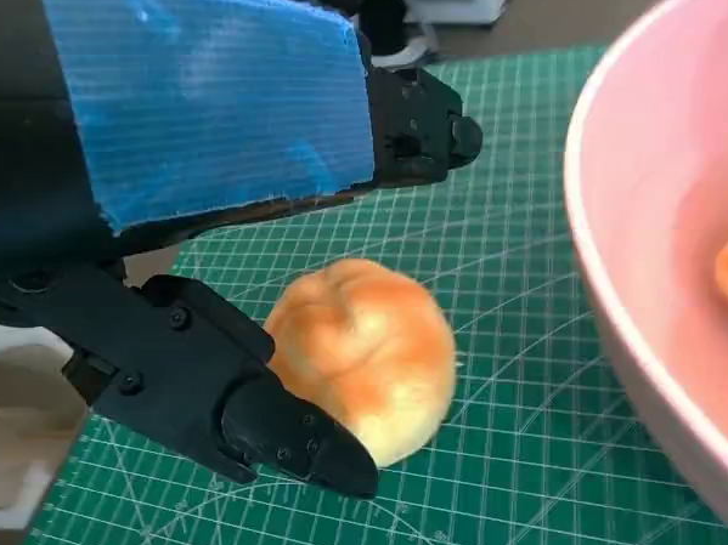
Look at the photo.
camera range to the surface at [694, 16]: 13 cm
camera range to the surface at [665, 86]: 14 cm
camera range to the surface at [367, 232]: 25 cm
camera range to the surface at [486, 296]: 20 cm
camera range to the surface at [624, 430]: 16 cm
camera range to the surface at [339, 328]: 16 cm
